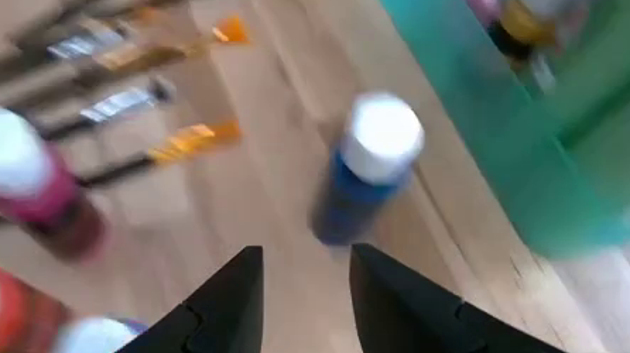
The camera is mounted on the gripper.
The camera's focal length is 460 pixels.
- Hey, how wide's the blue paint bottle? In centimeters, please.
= 3.1
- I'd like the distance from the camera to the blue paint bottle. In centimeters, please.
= 17.6
